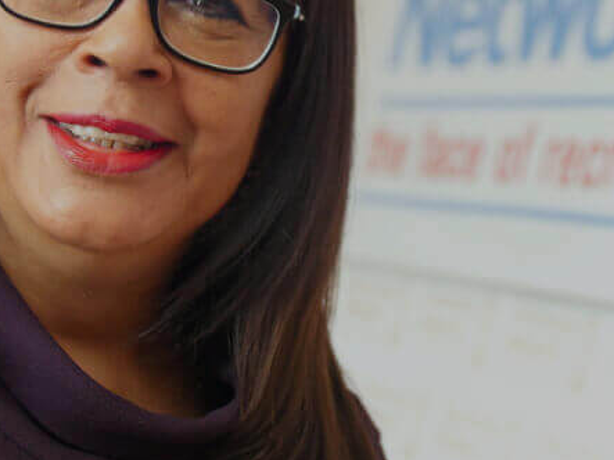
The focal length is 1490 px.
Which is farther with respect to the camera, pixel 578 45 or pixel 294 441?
pixel 578 45

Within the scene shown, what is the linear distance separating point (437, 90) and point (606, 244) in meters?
0.83

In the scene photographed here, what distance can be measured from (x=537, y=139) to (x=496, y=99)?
0.68 ft

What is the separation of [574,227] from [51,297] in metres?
1.97

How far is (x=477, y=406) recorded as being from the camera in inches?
142

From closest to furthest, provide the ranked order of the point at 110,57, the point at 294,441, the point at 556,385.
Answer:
the point at 110,57 < the point at 294,441 < the point at 556,385

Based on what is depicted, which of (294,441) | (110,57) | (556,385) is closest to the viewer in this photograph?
(110,57)

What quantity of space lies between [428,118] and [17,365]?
2.55 metres

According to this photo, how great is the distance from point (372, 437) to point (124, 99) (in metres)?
0.64

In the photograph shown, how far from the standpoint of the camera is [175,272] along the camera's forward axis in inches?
66.2

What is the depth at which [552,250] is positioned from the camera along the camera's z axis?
3.37m

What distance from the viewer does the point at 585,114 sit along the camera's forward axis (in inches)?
133

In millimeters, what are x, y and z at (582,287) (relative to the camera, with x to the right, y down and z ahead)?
(610, 127, 3267)

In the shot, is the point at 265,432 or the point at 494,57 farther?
the point at 494,57

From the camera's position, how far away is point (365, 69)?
4161 mm

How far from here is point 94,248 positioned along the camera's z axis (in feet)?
4.87

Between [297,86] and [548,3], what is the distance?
6.69ft

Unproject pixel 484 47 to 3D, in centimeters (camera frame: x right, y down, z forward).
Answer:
(45, -46, 374)

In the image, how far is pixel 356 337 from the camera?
4106 mm

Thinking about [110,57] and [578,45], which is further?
[578,45]

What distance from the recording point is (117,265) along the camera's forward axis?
5.11ft

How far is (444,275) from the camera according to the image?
372 cm

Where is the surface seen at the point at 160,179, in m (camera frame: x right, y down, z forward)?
(-0.15, -0.05, 1.48)
